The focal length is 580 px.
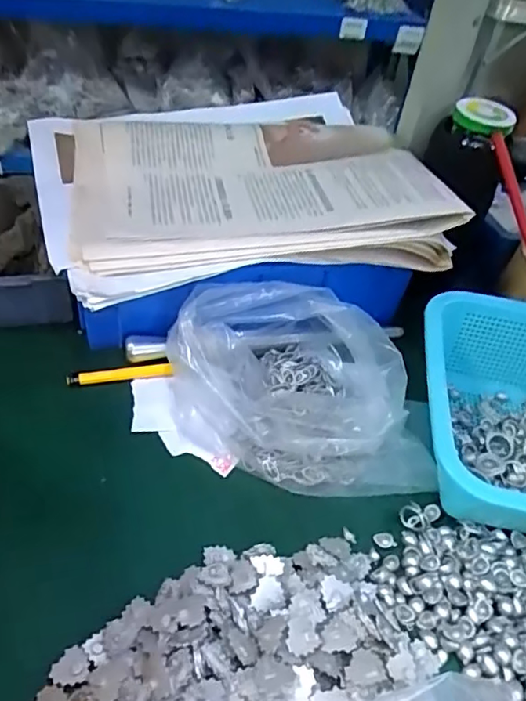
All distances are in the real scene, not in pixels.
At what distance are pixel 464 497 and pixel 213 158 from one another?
1.061 feet

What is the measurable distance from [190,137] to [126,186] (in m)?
0.074

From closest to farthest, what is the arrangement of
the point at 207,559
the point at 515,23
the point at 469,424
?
the point at 207,559
the point at 469,424
the point at 515,23

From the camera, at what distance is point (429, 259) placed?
43.8 cm

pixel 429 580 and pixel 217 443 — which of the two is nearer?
pixel 429 580

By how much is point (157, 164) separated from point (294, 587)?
0.333 metres

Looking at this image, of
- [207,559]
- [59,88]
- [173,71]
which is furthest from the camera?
[59,88]

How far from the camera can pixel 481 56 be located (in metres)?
1.502

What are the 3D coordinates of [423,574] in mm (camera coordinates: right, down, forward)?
(100, 139, 356)

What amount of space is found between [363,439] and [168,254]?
0.181m

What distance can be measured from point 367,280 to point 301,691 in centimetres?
29.1

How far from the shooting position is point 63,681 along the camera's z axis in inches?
11.50

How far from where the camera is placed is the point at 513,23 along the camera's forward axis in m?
1.486

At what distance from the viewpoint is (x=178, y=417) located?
0.413 metres

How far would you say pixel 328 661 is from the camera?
300 mm

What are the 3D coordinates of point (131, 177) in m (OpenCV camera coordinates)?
(-0.105, -0.137, 0.463)

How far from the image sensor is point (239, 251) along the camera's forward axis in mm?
395

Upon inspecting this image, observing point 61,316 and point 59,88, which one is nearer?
point 61,316

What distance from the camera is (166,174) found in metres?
0.462

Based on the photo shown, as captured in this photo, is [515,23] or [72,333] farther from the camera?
[515,23]

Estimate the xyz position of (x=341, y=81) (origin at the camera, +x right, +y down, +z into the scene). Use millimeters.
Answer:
(242, -833, 1832)

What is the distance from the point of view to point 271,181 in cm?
46.6

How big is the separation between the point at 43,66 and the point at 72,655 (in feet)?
7.989
